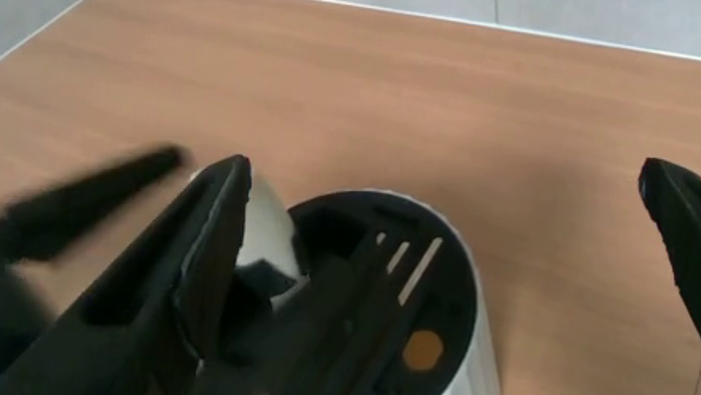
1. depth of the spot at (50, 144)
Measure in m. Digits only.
0.838
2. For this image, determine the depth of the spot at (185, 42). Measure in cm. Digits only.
93.1
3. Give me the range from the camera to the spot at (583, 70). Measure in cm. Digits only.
63.9
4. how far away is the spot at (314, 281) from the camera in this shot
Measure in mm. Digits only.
287
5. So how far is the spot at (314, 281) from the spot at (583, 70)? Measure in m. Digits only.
0.520
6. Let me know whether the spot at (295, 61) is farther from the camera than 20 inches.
yes
